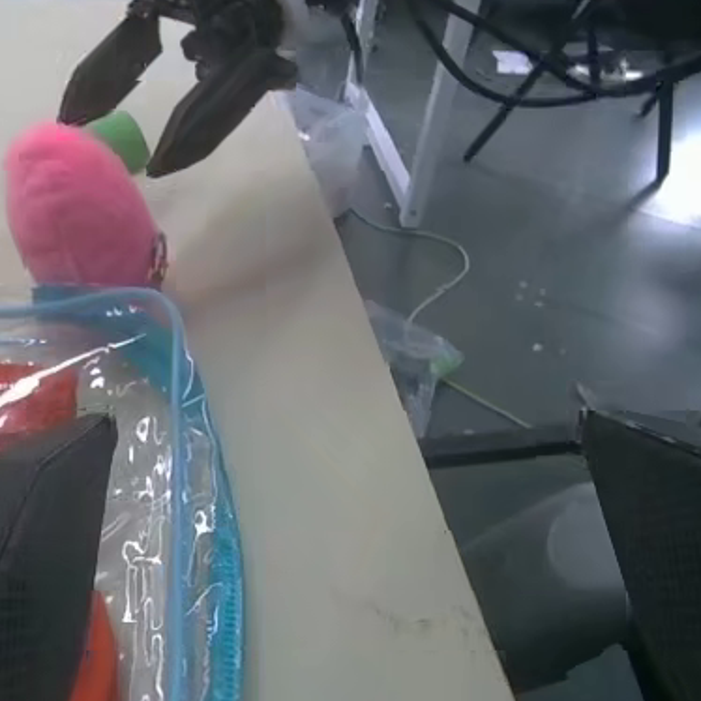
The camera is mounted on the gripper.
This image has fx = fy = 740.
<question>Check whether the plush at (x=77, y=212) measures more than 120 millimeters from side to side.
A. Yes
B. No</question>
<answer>B. No</answer>
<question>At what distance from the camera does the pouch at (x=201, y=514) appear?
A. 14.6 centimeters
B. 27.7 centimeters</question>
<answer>B. 27.7 centimeters</answer>
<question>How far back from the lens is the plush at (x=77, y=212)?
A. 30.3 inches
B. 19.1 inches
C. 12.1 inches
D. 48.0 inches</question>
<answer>C. 12.1 inches</answer>
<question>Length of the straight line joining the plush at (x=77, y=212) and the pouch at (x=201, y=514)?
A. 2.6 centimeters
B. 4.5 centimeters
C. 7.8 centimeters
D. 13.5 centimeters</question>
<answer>D. 13.5 centimeters</answer>
